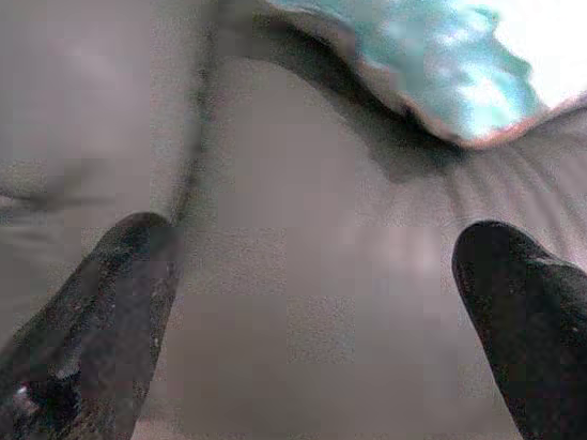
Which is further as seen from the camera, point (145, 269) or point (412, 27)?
point (412, 27)

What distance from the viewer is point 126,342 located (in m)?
0.072

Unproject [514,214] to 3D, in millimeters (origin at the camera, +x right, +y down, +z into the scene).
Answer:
(130, -3, 253)

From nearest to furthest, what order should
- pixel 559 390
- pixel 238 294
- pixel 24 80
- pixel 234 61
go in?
pixel 559 390 < pixel 24 80 < pixel 238 294 < pixel 234 61

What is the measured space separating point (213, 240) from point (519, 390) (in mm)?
162

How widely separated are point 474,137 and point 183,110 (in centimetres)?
15.6

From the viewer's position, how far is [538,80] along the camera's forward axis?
217 mm

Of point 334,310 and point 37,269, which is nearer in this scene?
point 37,269

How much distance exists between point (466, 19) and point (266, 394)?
229mm

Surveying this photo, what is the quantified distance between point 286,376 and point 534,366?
16.3 centimetres

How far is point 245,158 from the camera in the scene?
241 mm

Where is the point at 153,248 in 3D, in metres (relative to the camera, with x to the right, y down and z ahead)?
(-0.028, 0.006, 0.086)

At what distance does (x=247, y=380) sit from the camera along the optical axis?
0.725ft

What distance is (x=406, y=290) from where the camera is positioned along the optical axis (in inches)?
8.74

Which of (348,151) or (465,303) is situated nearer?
(465,303)

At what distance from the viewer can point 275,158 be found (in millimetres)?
243

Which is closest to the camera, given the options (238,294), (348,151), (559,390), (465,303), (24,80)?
(559,390)

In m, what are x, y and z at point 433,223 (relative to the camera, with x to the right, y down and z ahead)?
(0.077, 0.002, 0.237)

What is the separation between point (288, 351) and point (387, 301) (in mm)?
56

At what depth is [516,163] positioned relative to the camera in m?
0.284

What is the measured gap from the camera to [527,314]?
75 millimetres

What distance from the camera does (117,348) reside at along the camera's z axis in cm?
6.9

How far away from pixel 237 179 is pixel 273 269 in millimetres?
53
